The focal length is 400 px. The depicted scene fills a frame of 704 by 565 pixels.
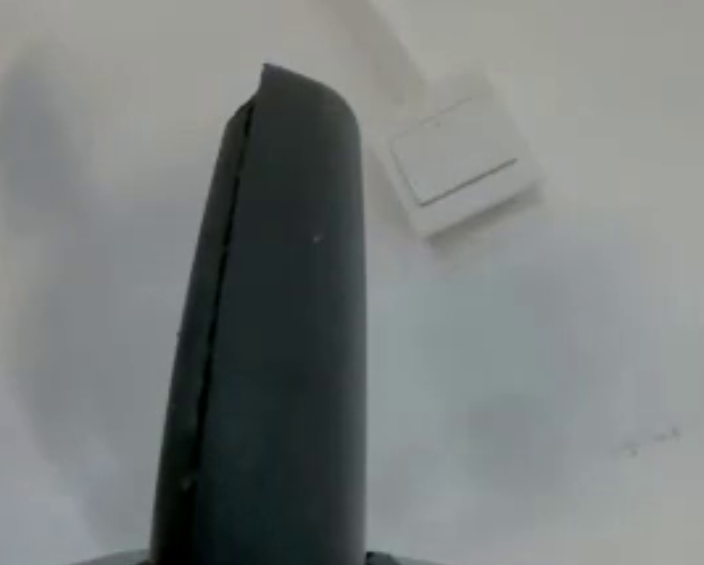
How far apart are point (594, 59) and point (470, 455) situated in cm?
32.3

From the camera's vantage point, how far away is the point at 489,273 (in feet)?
1.000

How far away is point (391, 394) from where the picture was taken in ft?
1.086

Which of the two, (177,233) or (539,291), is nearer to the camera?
(539,291)

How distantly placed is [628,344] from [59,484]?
742 millimetres

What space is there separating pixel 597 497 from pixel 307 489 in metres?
0.338

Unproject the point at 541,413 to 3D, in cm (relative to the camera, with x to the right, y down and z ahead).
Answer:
(15.6, 9.9, 30.3)

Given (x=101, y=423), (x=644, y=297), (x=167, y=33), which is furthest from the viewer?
(x=101, y=423)

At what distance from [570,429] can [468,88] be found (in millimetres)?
264

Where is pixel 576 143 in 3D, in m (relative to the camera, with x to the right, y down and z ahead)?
(0.163, -0.104, 0.281)

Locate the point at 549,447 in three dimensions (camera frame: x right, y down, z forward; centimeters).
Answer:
(16.8, 12.9, 30.3)

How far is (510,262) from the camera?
0.986 feet

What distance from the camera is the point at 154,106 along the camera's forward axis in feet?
1.169

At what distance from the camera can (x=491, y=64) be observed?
0.944 ft

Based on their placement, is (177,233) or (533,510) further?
(177,233)

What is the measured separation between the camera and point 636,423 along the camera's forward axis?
11.20 inches

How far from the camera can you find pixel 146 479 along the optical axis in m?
0.412

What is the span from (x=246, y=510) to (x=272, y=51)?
355mm

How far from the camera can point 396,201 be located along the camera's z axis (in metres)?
0.316

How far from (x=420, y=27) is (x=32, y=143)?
0.451m

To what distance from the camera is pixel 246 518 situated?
0.074 metres

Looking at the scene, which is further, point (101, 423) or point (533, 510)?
point (101, 423)

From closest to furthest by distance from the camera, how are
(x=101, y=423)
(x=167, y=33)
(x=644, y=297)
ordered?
(x=644, y=297)
(x=167, y=33)
(x=101, y=423)
